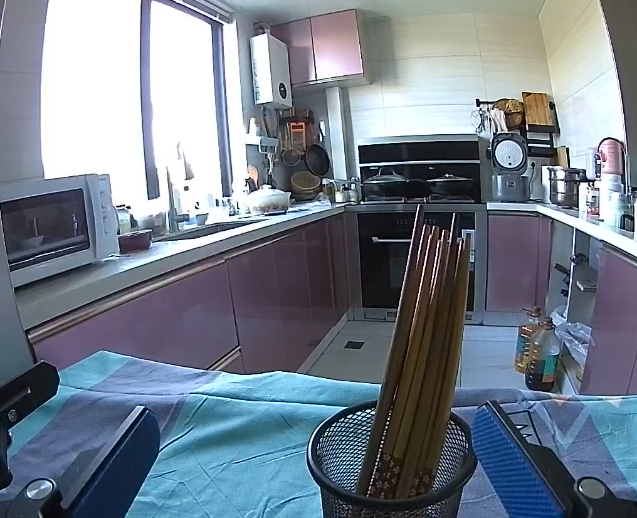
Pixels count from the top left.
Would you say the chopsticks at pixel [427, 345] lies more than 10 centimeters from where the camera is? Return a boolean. True
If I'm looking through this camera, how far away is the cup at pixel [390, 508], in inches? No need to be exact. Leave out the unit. 5
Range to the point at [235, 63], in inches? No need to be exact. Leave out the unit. 91
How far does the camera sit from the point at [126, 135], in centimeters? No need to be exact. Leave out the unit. 163
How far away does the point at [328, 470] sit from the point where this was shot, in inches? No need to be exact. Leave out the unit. 8
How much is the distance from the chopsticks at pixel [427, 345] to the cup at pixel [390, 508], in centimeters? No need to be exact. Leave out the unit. 10
